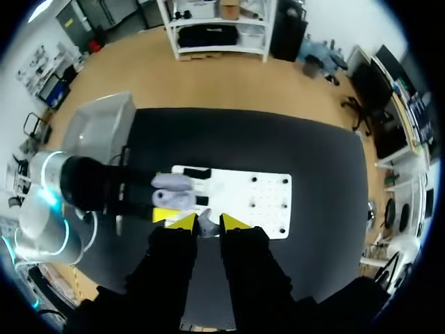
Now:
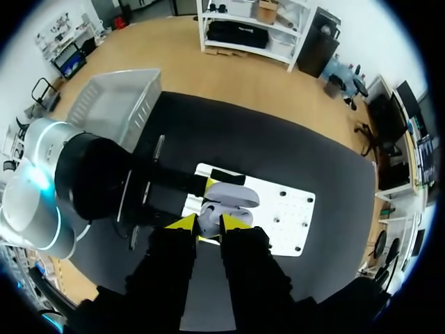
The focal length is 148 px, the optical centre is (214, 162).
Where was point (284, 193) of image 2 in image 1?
[255, 179]
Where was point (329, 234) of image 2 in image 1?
[317, 212]
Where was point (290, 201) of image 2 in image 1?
[264, 185]
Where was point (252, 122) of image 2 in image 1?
[216, 120]
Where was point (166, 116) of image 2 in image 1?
[142, 131]
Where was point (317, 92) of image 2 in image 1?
[296, 76]
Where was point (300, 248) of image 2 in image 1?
[285, 230]
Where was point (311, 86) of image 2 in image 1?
[289, 71]
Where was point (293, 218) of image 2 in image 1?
[271, 201]
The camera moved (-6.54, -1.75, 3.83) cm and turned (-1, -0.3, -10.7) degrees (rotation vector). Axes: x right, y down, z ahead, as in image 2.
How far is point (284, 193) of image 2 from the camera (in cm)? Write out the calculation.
Match in image 1: (255, 179)
Lens distortion: too large to triangulate
Depth by eye: about 29.2 cm
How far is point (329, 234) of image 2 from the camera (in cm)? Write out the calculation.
Match in image 1: (317, 212)
Lens distortion: too large to triangulate
Depth by eye: about 26.9 cm
